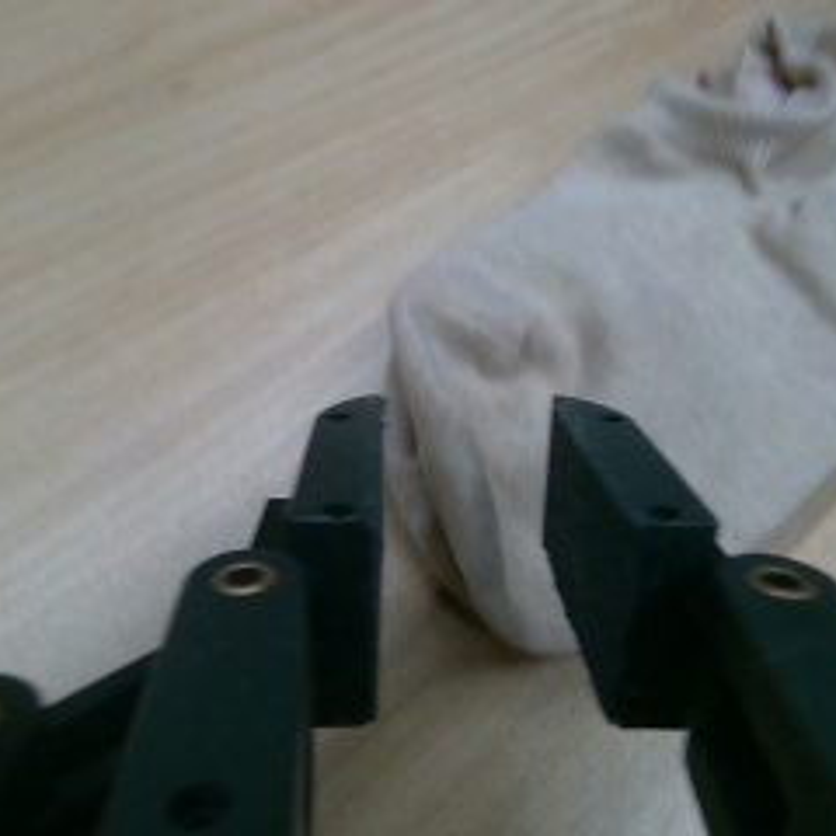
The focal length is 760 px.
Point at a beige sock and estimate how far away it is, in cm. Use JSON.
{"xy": [733, 287], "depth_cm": 16.1}
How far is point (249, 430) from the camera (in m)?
0.141
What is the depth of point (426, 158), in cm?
18.1
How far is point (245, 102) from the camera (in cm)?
18.6
